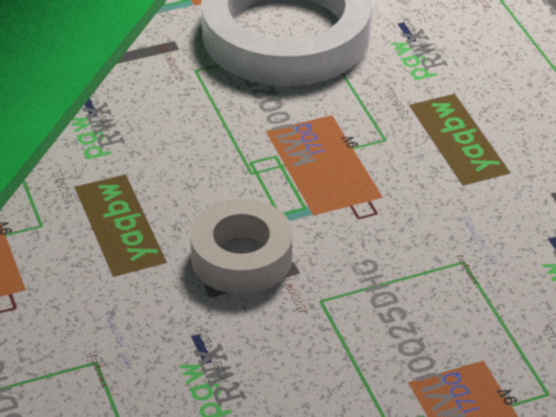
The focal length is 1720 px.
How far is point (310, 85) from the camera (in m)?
1.085
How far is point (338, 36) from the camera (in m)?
1.083
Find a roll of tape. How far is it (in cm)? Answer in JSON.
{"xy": [241, 266], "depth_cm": 94.2}
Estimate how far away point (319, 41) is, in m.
1.079
